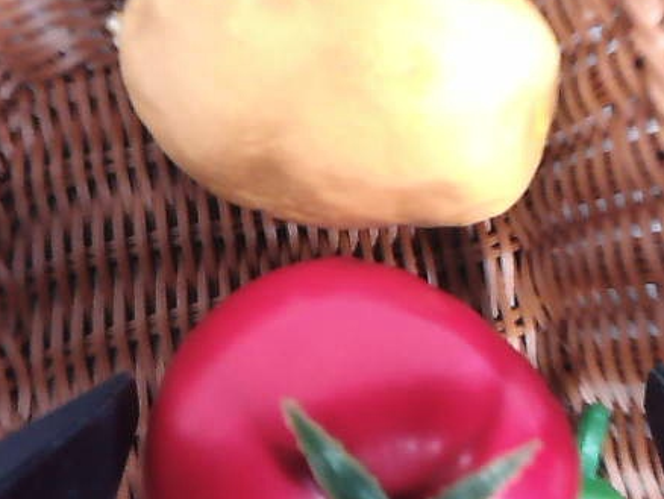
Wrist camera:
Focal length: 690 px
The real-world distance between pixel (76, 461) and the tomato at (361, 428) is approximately 0.042 m.
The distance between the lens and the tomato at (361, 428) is 0.111 m.
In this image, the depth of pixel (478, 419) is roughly 0.115 m.
